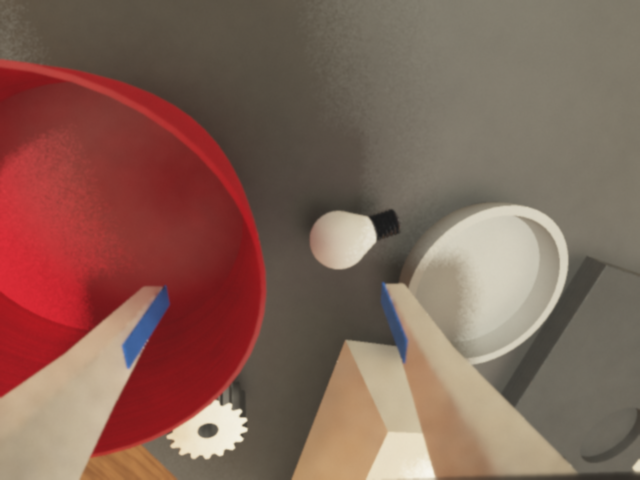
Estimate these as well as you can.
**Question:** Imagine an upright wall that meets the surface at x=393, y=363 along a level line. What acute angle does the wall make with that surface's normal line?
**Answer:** 90 degrees

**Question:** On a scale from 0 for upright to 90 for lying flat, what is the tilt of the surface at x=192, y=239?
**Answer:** 90 degrees

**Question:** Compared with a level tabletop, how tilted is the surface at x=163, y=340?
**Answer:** 86 degrees

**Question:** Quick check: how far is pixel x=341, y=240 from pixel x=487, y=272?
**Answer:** 0.096 m

